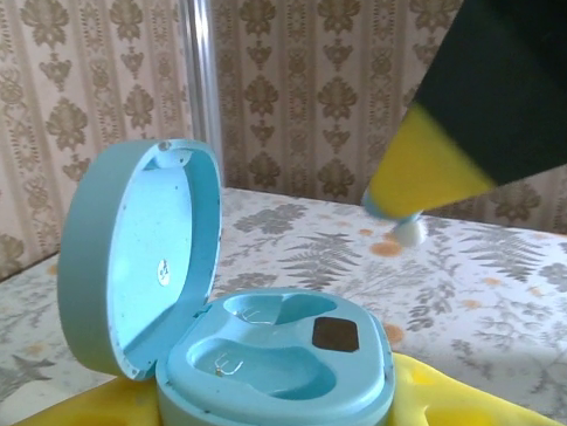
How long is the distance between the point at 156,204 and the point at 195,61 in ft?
2.553

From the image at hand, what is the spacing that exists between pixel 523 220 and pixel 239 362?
2.335 feet

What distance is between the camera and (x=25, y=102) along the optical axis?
0.554 meters

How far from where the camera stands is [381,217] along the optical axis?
0.168 metres

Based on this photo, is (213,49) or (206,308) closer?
(206,308)

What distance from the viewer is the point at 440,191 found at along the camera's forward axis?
0.146 metres

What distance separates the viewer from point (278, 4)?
737 mm

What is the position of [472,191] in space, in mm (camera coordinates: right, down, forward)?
(57, -7, 139)

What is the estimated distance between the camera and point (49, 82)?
580mm

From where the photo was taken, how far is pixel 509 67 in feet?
0.404

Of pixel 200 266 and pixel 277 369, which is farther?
pixel 200 266

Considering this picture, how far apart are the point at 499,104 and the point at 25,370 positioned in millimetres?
427

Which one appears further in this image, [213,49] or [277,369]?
[213,49]

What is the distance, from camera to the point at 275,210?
0.725m

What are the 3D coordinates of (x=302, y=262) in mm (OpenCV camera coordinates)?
(23, 62, 565)

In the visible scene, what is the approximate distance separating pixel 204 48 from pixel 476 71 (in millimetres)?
746

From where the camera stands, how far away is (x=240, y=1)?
2.509ft

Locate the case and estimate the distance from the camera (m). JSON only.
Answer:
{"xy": [277, 387], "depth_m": 0.069}
